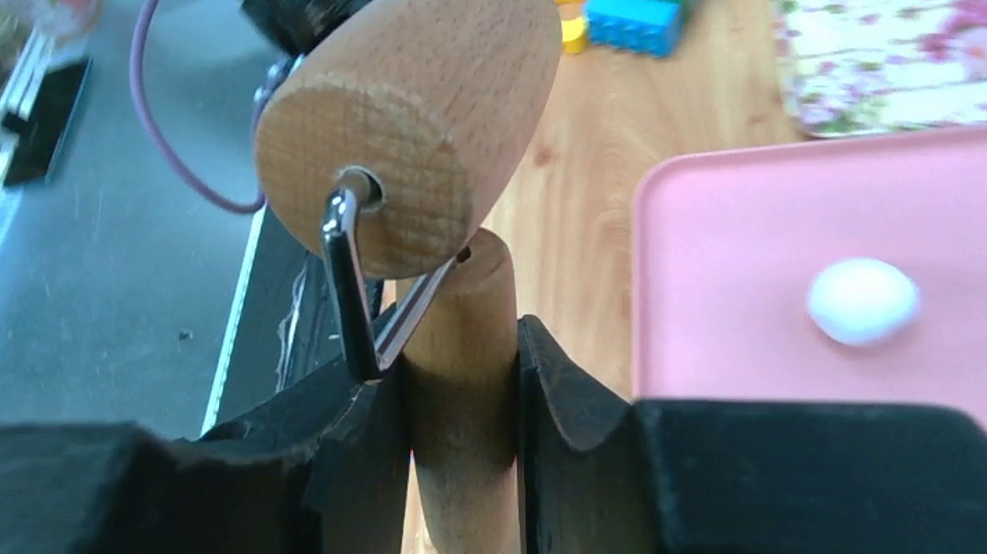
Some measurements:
the dough grip opening:
0.045m
the dough compared to the roller, nearer:
The roller
